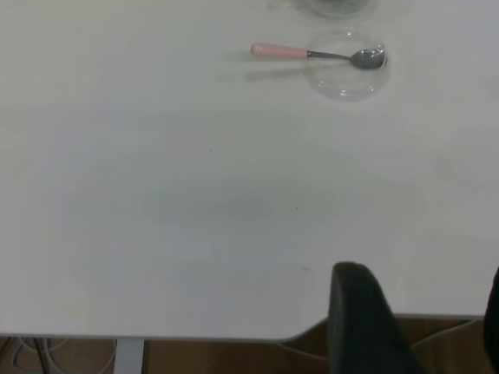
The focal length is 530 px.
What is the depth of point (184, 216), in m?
0.496
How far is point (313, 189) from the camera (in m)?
0.504
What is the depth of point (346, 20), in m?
0.589
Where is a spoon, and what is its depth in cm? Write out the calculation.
Position in the image: (366, 59)
Edge pixels: (250, 52), (385, 59)
Apparent size = √((385 - 250)² + (59 - 52)²) = 135 px
Physical size ≈ 14.0 cm
Depth = focal length × physical size / apparent size = 530 × 14.0 / 135 = 55.0 cm
